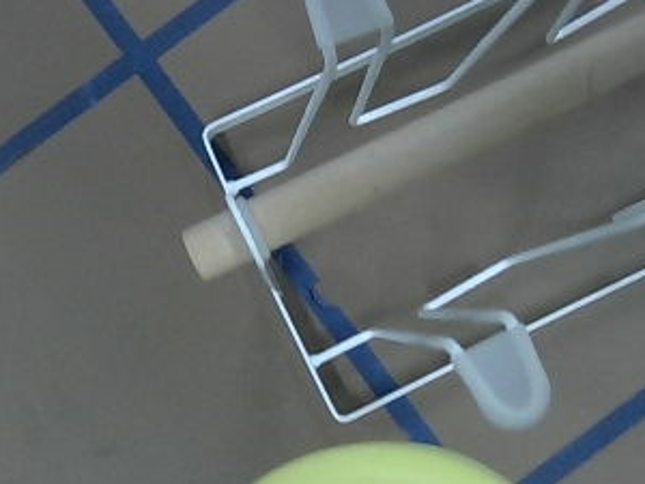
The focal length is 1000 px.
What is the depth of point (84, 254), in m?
0.412
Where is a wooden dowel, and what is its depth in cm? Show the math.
Position in the image: (609, 57)
Endpoints: (619, 22), (644, 73)
Size in pixels = √((644 - 619)² + (73 - 22)²) = 57 px
True size ≈ 1.3 cm
Depth = focal length × true size / size in pixels = 1000 × 1.3 / 57 = 22.8 cm
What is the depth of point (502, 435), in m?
0.408
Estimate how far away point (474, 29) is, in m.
0.410
